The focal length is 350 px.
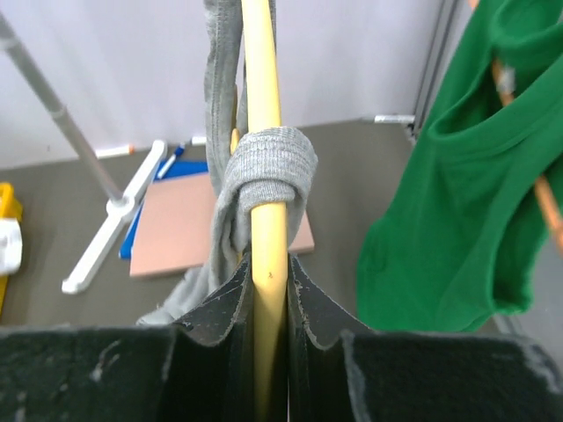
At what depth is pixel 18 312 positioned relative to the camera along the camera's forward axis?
589 millimetres

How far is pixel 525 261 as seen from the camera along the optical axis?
0.815ft

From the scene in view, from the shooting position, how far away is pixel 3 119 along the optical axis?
720mm

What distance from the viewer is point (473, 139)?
0.241 meters

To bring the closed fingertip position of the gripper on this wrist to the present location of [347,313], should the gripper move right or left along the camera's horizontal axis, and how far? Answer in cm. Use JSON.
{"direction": "right", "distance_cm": 2.0}

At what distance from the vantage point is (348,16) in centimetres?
61.7

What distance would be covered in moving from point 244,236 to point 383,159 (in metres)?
0.644

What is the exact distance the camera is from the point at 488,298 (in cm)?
27.2

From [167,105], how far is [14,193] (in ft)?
1.325

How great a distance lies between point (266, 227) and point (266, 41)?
6.9 cm

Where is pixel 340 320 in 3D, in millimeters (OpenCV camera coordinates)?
(14, 24, 79)

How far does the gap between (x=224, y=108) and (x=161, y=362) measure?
0.502ft

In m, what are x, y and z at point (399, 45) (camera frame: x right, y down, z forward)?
(0.232, -0.330, 0.668)

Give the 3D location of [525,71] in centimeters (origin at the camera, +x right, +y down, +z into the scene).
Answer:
(15.5, -9.0, 21.6)

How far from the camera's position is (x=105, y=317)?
56.8 centimetres

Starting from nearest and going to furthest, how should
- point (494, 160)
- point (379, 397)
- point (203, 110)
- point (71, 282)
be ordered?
point (379, 397) < point (494, 160) < point (71, 282) < point (203, 110)

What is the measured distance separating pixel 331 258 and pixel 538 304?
0.988 feet

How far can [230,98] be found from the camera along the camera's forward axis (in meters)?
0.172

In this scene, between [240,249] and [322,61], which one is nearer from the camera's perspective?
[240,249]

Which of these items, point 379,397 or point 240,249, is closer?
point 379,397

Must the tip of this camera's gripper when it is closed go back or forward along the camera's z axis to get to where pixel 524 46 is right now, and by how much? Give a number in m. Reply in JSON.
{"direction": "forward", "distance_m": 0.053}

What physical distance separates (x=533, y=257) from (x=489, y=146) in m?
0.087

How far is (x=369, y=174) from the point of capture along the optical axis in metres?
0.700

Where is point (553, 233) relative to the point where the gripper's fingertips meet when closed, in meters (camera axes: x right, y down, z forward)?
(0.163, -0.009, 0.050)

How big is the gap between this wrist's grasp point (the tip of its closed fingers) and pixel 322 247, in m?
0.470

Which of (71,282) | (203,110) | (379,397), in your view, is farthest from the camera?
(203,110)

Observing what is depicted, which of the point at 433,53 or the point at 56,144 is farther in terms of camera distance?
the point at 56,144
